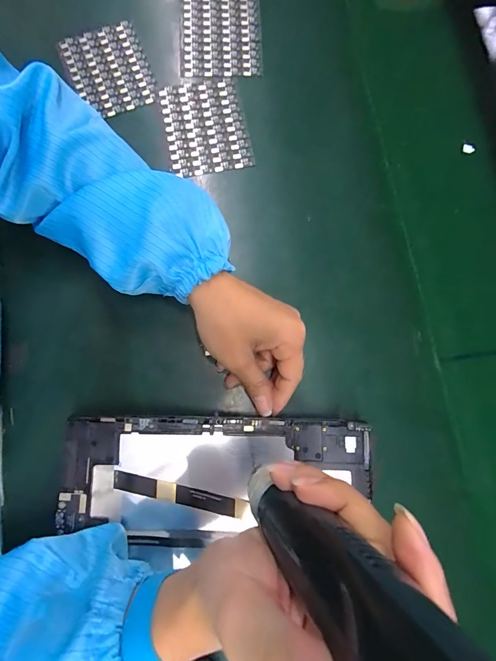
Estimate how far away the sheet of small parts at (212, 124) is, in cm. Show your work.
Edges: (196, 82), (215, 173)
Real size ~ 9.2 cm
Size in pixels = sqrt((215 - 196)**2 + (173 - 82)**2) = 93 px
Focal length ~ 340 px
Depth = focal length * real size / size in pixels = 340 * 9.2 / 93 = 33.6 cm
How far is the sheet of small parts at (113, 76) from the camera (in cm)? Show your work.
Edges: (90, 30), (120, 114)
Real size ~ 9.1 cm
Size in pixels = sqrt((120 - 90)**2 + (114 - 30)**2) = 89 px
Depth = focal length * real size / size in pixels = 340 * 9.1 / 89 = 34.8 cm
